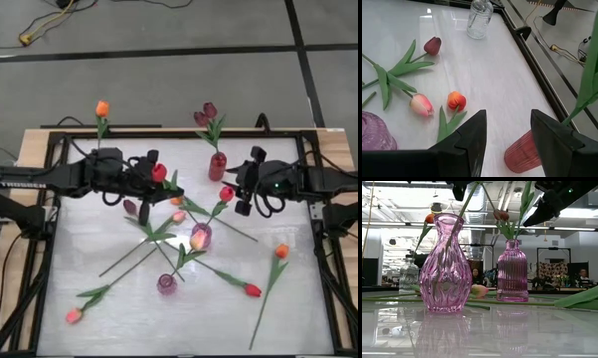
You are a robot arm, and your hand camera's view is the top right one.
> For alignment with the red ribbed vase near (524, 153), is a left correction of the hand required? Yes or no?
no
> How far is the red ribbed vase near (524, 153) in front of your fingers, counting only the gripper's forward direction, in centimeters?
10.0
